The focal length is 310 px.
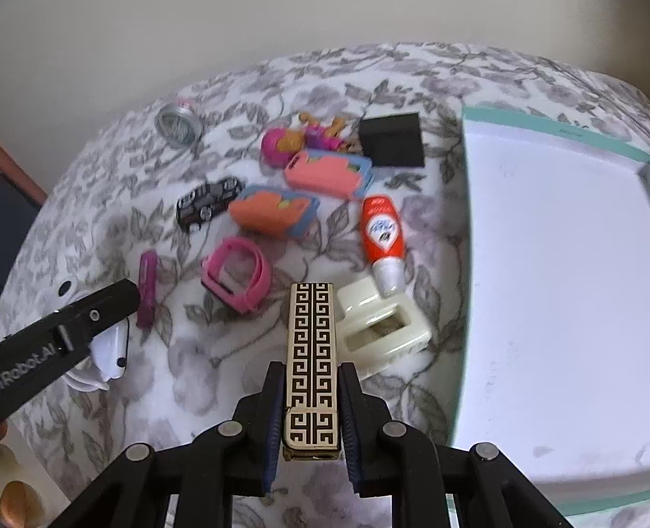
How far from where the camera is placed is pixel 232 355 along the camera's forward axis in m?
0.203

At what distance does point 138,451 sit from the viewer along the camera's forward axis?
56mm

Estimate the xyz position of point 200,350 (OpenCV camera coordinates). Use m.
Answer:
(-0.093, 0.064, 0.211)

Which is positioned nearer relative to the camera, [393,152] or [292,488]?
[292,488]

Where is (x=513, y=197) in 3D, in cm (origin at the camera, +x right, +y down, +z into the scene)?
(14.7, -5.5, 20.4)

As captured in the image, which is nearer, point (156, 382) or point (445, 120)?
point (156, 382)

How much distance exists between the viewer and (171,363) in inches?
8.33

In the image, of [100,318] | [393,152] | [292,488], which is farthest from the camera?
[393,152]

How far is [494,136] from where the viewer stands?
23.7 centimetres

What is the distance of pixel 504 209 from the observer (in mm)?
202

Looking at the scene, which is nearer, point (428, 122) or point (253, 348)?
point (253, 348)

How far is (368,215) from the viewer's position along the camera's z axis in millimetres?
209

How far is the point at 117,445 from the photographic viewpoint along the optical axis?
184 millimetres

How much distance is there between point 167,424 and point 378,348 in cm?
16.8

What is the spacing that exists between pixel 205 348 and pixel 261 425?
15.5 cm

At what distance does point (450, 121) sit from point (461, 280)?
0.175 metres

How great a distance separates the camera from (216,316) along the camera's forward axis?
0.222m

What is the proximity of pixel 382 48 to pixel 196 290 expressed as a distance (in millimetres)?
427

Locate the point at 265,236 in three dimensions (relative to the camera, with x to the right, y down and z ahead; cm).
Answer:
(-4.8, -2.3, 24.7)

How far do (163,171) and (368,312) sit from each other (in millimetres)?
336

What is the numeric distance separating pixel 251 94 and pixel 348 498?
0.476 m

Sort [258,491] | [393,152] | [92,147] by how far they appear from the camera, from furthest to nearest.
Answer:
[92,147]
[393,152]
[258,491]

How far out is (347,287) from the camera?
0.595 ft
